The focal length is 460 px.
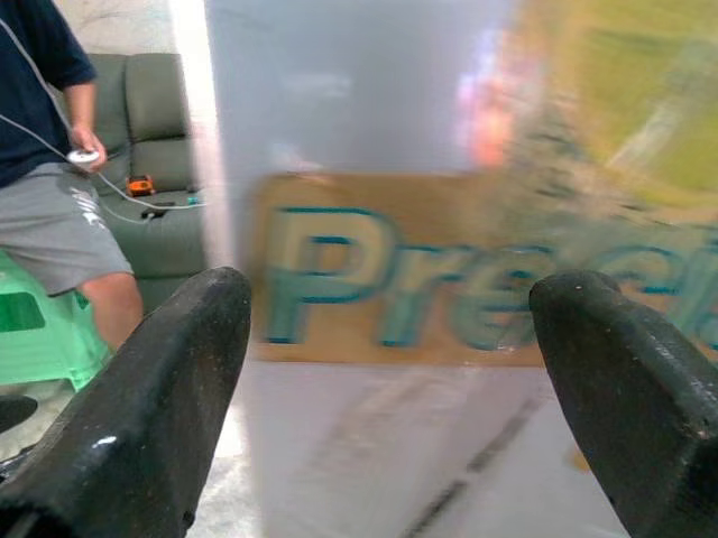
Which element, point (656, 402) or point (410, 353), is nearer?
point (656, 402)

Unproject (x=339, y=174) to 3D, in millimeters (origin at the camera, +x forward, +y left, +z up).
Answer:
(99, 4, 20)

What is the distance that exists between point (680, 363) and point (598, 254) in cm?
4.8

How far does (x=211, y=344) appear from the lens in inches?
3.07

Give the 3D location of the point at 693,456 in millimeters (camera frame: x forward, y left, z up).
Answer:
(56, -42, -24)

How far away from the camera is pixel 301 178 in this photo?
100mm

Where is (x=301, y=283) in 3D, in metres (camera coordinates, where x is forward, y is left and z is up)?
(0.109, 0.013, -0.004)

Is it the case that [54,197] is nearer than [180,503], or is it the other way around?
[180,503]

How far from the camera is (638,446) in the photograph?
0.07 m

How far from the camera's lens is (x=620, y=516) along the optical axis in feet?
0.23

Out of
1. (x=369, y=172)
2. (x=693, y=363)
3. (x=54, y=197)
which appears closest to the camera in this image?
(x=693, y=363)

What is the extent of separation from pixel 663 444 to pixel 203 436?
0.07m

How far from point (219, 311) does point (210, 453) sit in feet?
0.08

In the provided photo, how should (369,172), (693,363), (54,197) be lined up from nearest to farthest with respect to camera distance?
(693,363)
(369,172)
(54,197)

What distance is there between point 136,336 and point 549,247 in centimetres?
8.7

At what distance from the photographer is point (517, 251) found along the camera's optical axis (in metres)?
0.11

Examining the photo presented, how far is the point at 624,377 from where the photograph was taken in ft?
0.24

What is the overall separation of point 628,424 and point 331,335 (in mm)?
67

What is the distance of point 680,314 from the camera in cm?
11.4

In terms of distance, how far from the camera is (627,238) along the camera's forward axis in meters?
0.11

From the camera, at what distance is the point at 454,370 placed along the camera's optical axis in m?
0.12

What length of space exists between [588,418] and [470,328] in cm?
3.7

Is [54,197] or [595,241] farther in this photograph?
[54,197]
